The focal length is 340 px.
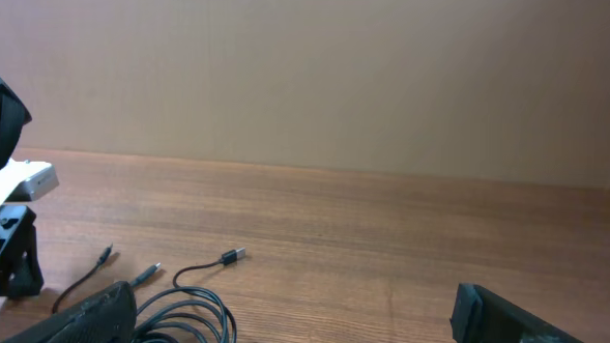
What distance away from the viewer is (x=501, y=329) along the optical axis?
0.076 m

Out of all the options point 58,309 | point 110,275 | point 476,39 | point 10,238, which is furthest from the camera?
point 476,39

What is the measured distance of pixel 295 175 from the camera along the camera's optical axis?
0.601m

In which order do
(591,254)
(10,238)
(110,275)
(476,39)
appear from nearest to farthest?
1. (10,238)
2. (110,275)
3. (591,254)
4. (476,39)

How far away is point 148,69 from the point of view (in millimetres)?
588

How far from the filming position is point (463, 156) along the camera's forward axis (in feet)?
1.986

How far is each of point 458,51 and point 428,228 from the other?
0.284 meters

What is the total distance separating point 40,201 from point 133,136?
205 millimetres

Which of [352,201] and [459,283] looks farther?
[352,201]

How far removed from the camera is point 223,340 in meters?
0.268

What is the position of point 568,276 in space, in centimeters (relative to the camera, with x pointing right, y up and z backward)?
(30.2, -12.0, -38.4)

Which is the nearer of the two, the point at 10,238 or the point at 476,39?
the point at 10,238

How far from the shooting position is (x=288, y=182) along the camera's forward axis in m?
0.574

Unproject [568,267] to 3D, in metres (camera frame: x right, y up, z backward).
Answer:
(0.312, -0.114, -0.397)

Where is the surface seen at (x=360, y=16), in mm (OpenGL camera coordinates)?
(86, 239, -520)

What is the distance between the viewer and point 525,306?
0.339 metres

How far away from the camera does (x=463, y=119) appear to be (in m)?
0.575

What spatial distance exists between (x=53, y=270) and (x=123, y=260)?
0.070m

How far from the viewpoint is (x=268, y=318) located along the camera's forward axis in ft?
1.025

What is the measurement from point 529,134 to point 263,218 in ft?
1.550

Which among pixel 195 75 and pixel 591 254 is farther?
pixel 195 75

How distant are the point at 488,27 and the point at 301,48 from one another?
0.938ft

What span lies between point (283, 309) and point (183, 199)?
0.262 m
